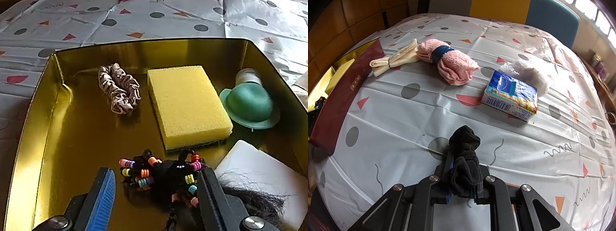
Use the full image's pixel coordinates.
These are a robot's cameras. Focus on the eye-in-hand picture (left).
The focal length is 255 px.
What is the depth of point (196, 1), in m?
0.557
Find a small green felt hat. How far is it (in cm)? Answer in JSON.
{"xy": [249, 107], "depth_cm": 26.0}
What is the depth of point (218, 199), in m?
0.085
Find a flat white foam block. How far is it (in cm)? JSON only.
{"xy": [269, 182], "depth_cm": 20.9}
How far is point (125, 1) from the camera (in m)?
0.557
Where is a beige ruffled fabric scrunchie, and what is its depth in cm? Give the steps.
Position in the image: (120, 88)
Opposite edges: (106, 95), (136, 80)
Size in pixels = √((136 − 106)² + (95 − 80)²) = 34 px
Physical size ≈ 4.0 cm
Depth = focal length × physical size ÷ size in pixels = 255 × 4.0 ÷ 34 = 30.0 cm
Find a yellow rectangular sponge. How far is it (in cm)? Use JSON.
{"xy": [188, 107], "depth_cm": 25.9}
